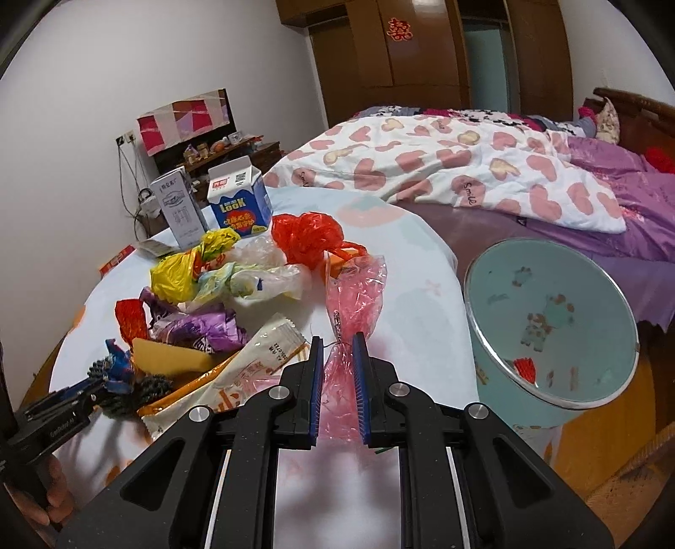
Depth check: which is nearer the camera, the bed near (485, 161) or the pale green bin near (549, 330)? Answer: Measured from the camera, the closer of the bed near (485, 161) and the pale green bin near (549, 330) is the pale green bin.
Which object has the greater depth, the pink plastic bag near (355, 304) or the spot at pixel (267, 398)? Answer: In this photo, of the pink plastic bag near (355, 304) and the spot at pixel (267, 398), the more distant one is the pink plastic bag near (355, 304).
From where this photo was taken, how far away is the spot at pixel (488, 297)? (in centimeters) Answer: In this image, the depth of the spot at pixel (488, 297) is roughly 29.6 centimeters.
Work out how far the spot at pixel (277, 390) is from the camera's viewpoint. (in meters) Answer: Relative to the camera, the spot at pixel (277, 390) sits at a depth of 0.076 meters.
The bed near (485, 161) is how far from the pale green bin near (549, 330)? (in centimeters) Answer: In the real scene, the pale green bin near (549, 330) and the bed near (485, 161) are separated by 58.1 centimeters, point to point.
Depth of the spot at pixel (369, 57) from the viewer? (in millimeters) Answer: The depth of the spot at pixel (369, 57) is 2320 millimeters.
